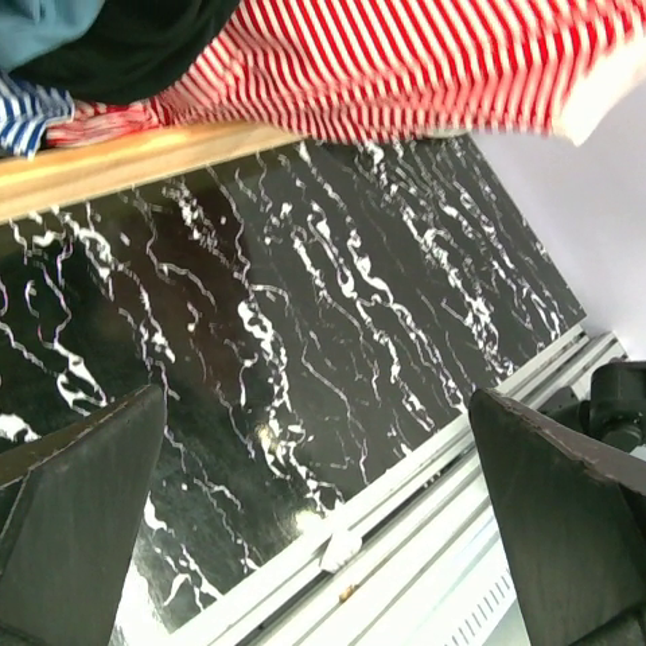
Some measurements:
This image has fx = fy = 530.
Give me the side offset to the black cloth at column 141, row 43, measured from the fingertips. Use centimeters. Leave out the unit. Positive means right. -11.5
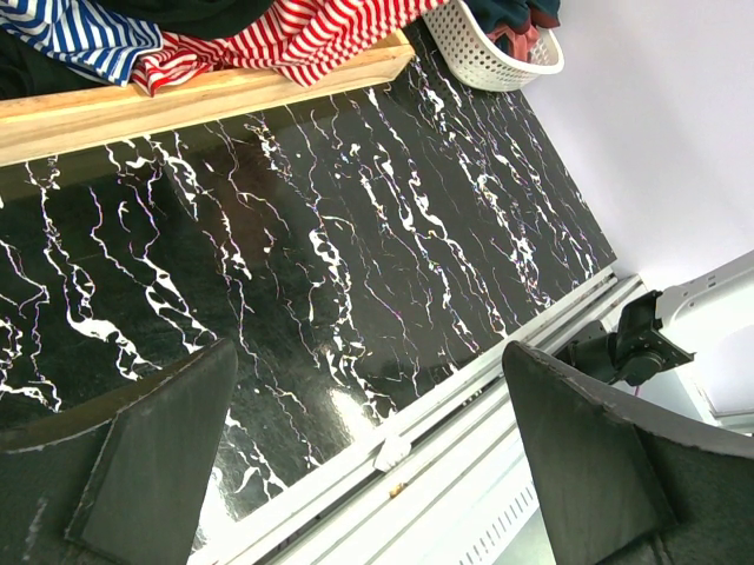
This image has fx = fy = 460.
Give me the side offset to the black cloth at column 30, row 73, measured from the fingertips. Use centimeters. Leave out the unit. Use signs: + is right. -25.7
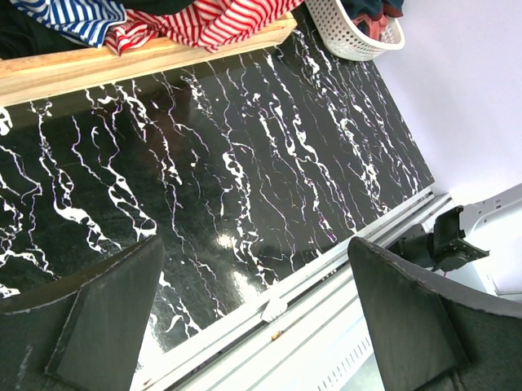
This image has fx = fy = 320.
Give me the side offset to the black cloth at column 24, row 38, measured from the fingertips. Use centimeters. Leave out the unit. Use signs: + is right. -24.9
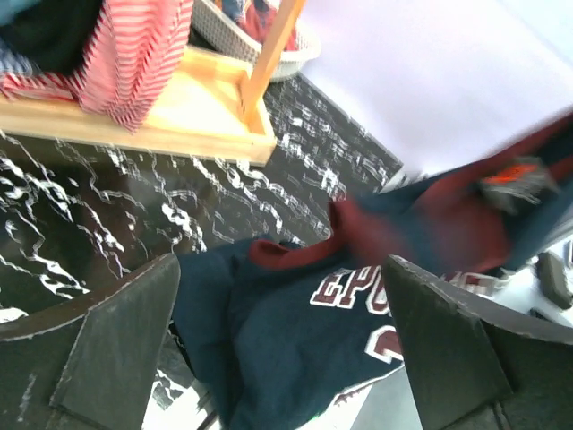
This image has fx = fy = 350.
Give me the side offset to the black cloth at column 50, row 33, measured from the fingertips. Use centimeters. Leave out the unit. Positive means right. -25.3
